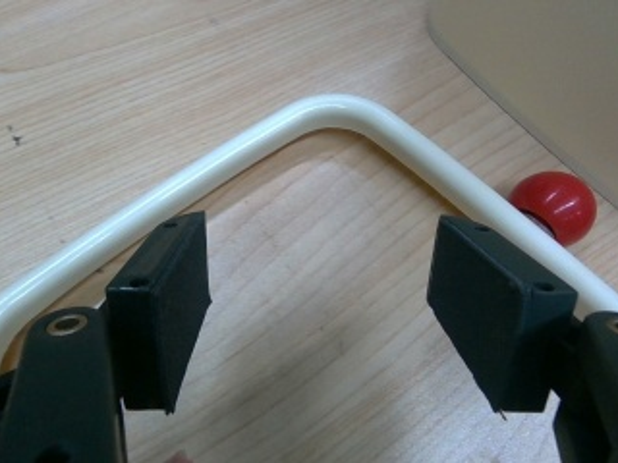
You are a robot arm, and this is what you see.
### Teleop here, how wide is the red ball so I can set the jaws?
2 cm

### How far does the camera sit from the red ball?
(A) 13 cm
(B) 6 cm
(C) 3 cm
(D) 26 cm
A

